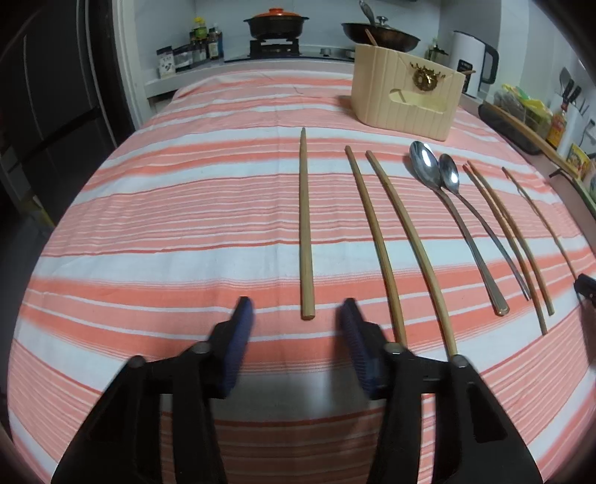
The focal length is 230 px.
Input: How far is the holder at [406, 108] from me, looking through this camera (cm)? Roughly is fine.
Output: 26 centimeters
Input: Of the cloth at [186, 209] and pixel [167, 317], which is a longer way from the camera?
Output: The cloth at [186, 209]
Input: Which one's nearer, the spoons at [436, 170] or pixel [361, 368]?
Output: Pixel [361, 368]
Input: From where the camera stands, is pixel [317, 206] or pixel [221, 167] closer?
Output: Pixel [317, 206]
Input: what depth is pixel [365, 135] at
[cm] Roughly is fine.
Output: 27 centimeters
